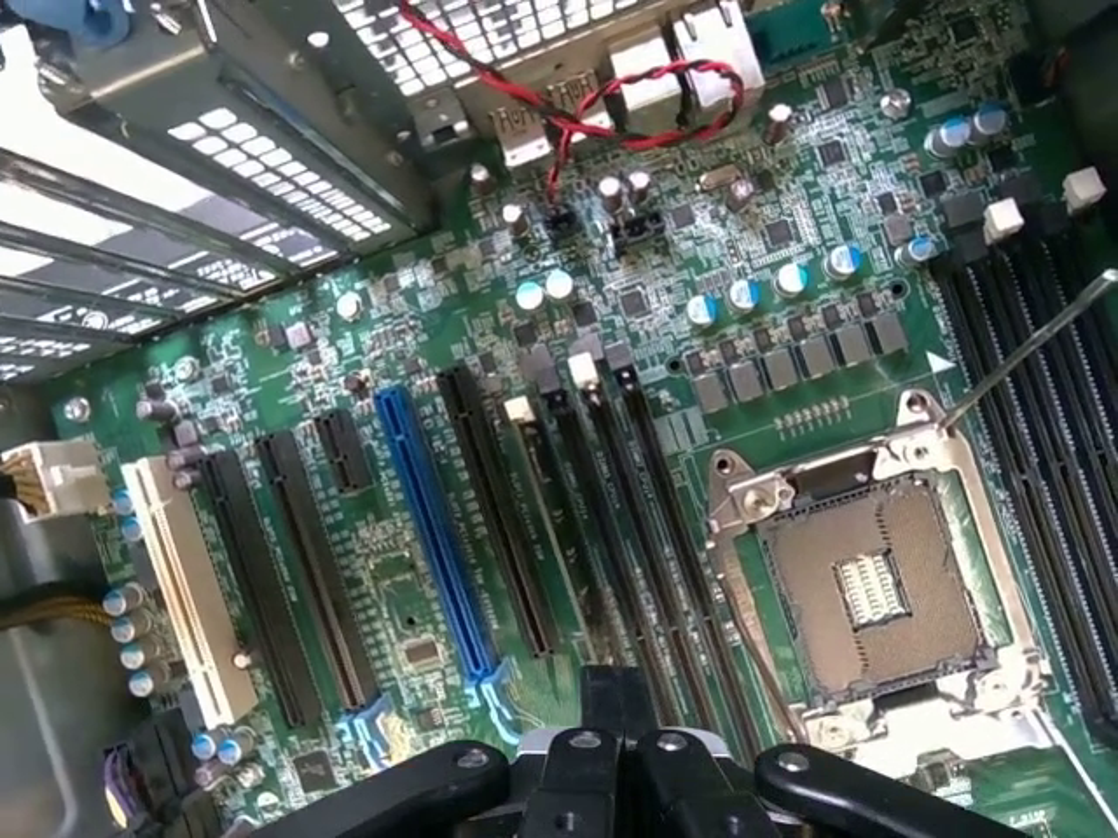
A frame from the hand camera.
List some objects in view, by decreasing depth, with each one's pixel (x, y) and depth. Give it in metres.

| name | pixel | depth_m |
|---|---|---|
| black memory slot | [259, 582] | 0.212 |
| white plastic connector | [72, 480] | 0.210 |
| beige expansion slot | [166, 515] | 0.209 |
| black memory slot | [351, 671] | 0.208 |
| black memory slot | [338, 432] | 0.206 |
| black memory slot | [542, 454] | 0.206 |
| black memory slot | [634, 620] | 0.205 |
| blue expansion slot | [411, 454] | 0.203 |
| black memory slot | [652, 559] | 0.203 |
| black memory slot | [479, 446] | 0.201 |
| green motherboard | [759, 294] | 0.192 |
| black memory slot | [1010, 439] | 0.189 |
| white plastic connector | [519, 409] | 0.189 |
| white plastic connector | [584, 374] | 0.188 |
| black memory slot | [1076, 489] | 0.187 |
| white plastic connector | [1003, 219] | 0.174 |
| white plastic connector | [1082, 189] | 0.171 |
| white plastic connector | [718, 32] | 0.170 |

